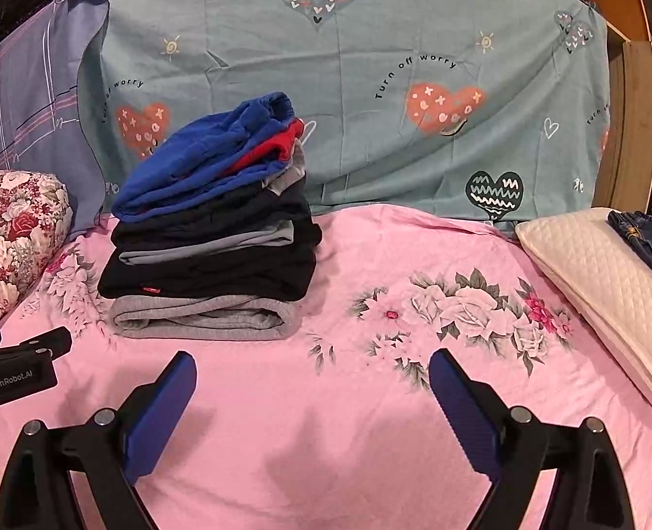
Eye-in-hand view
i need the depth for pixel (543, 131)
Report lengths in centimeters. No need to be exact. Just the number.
50
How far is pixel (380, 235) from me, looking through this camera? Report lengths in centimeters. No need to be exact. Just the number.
51
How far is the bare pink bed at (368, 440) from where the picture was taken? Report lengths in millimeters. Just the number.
237
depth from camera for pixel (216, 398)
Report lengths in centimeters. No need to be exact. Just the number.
27
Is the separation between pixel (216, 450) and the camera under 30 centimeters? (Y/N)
Y
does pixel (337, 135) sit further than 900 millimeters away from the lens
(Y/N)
N
